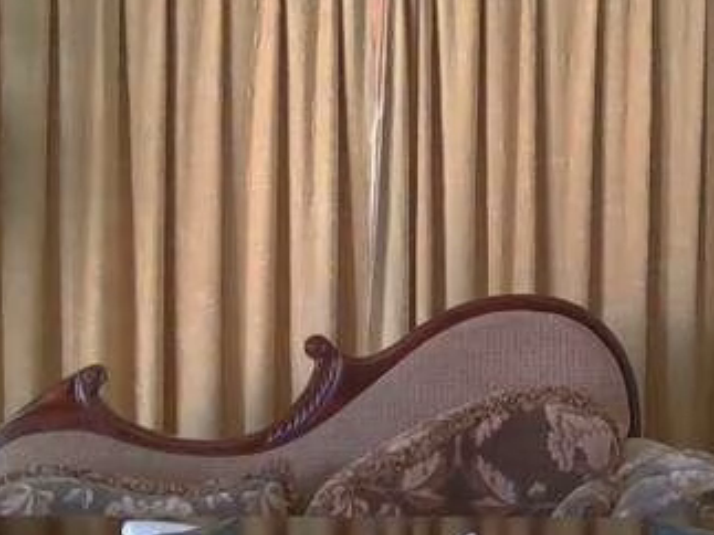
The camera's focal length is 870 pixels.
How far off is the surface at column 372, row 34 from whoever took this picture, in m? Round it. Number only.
2.74
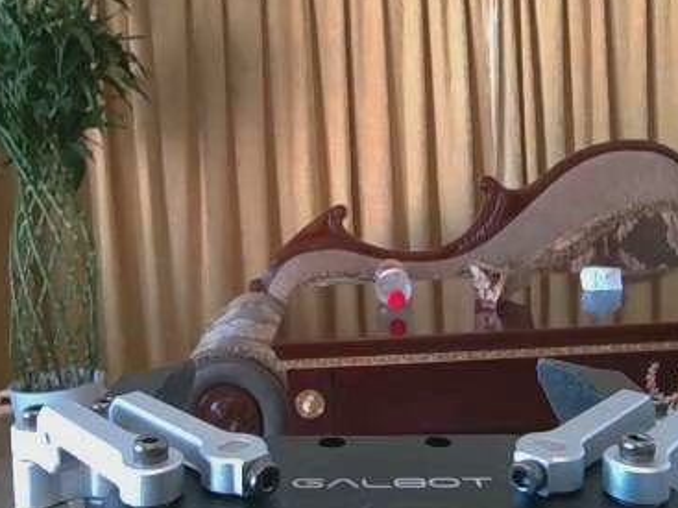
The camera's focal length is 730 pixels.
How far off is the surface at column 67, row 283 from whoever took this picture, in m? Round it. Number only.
2.67
